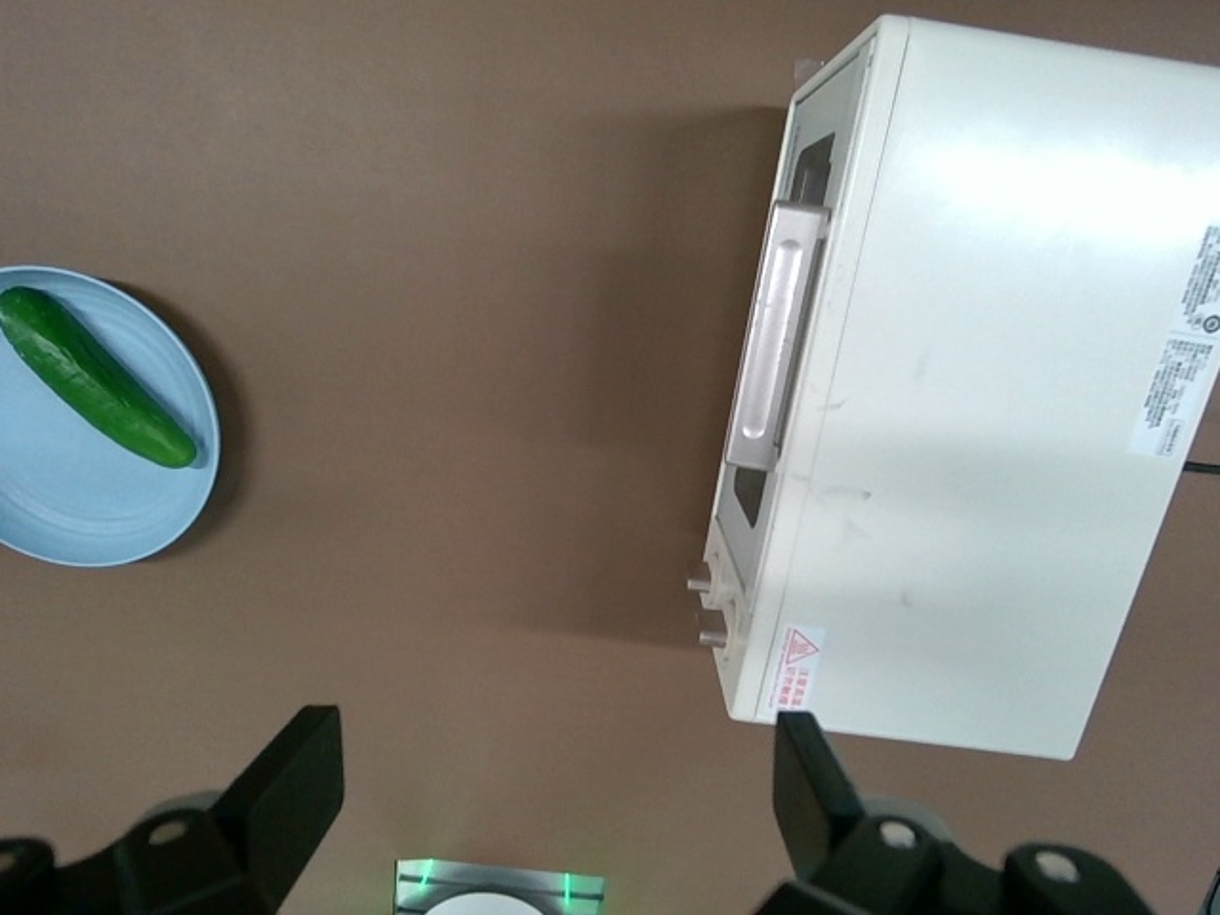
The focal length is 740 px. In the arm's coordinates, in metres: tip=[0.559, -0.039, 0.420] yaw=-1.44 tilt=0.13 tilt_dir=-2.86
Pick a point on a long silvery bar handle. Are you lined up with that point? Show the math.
Long silvery bar handle: pixel (797, 227)
Spot straight below the gripper: (596, 388)
Gap right in the image ~ 0.103 m
Gap up in the image ~ 0.107 m
Image right, in the arm's axes = (cos(yaw), sin(yaw)) = (cos(-1.44), sin(-1.44)) = (0.130, -0.991)
Image up, in the arm's axes = (-sin(yaw), cos(yaw)) = (0.991, 0.130)
Move = gap right * image right + gap up * image up = 0.103 * (0.130, -0.991) + 0.107 * (0.991, 0.130) = (0.119, -0.088) m
New position = tip + move = (0.559, -0.039) + (0.119, -0.088) = (0.678, -0.127) m
Length of the move = sqrt(0.119**2 + (-0.088)**2) = 0.148 m
Lined up (within 0.02 m)? 0.148 >= 0.02, so no
